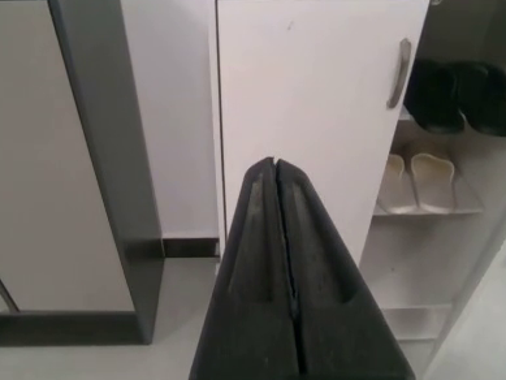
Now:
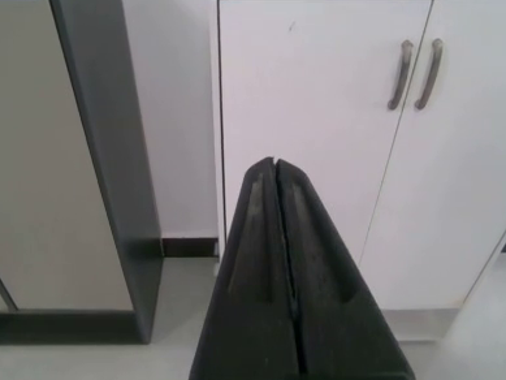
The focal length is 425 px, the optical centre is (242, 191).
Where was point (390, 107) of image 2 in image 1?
[390, 106]
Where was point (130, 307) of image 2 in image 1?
[131, 308]
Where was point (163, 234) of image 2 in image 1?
[163, 235]
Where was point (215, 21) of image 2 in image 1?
[213, 21]
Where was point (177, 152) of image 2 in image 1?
[177, 153]
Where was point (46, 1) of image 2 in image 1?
[44, 3]
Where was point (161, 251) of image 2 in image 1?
[162, 252]
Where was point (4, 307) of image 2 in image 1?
[5, 309]
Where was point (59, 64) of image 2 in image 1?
[57, 66]
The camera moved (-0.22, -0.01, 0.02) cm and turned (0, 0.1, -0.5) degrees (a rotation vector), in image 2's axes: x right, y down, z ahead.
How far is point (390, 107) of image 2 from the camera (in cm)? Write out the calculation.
Same point in image 1: (390, 106)
Lens distortion: small
Without the rotation = (390, 106) rotated by (0, -0.1, 0.5) degrees = (390, 107)
Parallax in x = 390 - 390 = 0 px, too small to triangulate
Estimated depth ≈ 56.5 cm
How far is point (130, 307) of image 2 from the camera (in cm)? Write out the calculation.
Same point in image 1: (131, 308)
Lens distortion: small
Without the rotation = (131, 308) rotated by (0, -0.1, 0.5) degrees = (129, 307)
Parallax in x = 129 - 130 = -1 px, too small to triangulate
Estimated depth ≈ 86.8 cm
